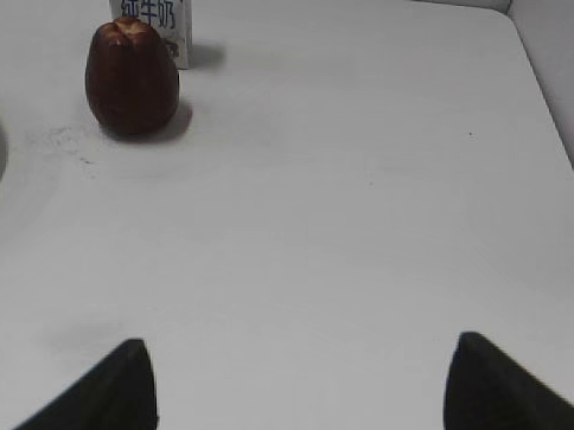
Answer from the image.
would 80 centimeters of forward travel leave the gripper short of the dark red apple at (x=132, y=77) no
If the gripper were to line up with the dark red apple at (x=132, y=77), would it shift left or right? left
